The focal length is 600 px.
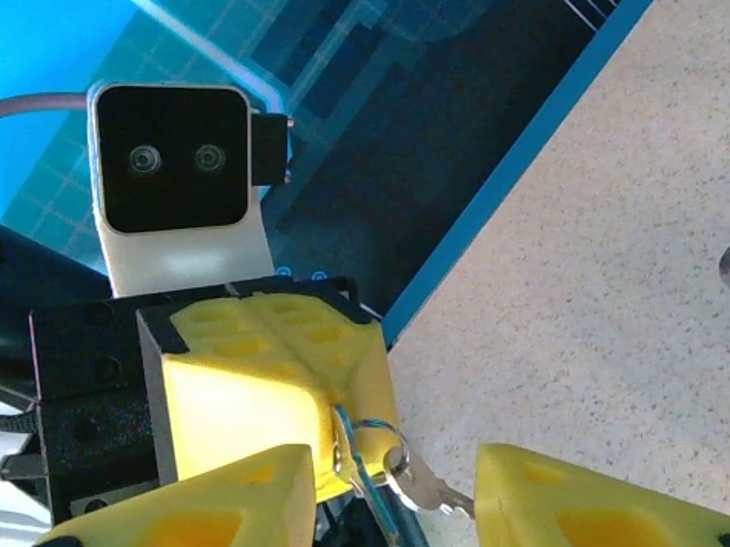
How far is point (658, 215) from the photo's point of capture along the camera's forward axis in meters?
0.446

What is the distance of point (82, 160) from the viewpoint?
0.610 meters

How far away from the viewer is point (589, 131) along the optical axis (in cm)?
58.5

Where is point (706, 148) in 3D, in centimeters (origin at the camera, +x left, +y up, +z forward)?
(-25.9, 9.5, 44.2)

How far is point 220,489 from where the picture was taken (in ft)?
0.251

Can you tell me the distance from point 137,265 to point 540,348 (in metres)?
0.371

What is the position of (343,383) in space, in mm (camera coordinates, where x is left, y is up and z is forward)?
(4, -21, 116)

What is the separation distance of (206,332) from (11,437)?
25.1cm

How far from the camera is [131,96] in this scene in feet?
0.524

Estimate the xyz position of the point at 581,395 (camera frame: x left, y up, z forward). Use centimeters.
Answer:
(-15.2, -8.5, 41.8)

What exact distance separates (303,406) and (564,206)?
0.491 m

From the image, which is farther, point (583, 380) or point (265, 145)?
point (583, 380)

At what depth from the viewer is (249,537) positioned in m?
0.066

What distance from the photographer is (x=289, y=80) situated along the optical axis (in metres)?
0.644

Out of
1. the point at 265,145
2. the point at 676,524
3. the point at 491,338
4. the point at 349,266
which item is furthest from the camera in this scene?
the point at 349,266

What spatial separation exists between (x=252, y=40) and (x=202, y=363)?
0.572 m

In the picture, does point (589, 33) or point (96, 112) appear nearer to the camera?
point (96, 112)

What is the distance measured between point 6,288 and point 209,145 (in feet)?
0.350

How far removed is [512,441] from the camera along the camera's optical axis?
449 mm

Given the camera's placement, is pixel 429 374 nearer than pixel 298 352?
No

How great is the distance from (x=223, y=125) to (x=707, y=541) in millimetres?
153

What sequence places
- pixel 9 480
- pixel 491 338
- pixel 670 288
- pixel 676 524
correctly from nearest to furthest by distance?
pixel 676 524
pixel 9 480
pixel 670 288
pixel 491 338

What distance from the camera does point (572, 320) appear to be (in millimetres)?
464
